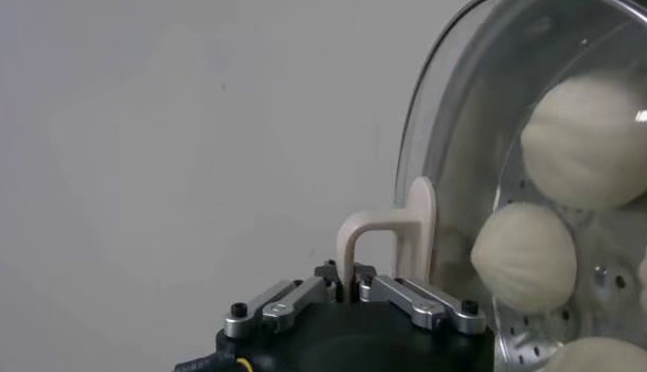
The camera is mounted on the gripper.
From the steamed baozi at <524, 258> to point <115, 138> it is 0.506 metres.
Looking at point <45, 326> and the steamed baozi at <524, 258>, what sits nearer the lens is the steamed baozi at <524, 258>.
In this image, the depth of point <115, 138> is roughly 0.482 metres.
Point <234, 75> lies at roughly 0.479 metres from the camera.
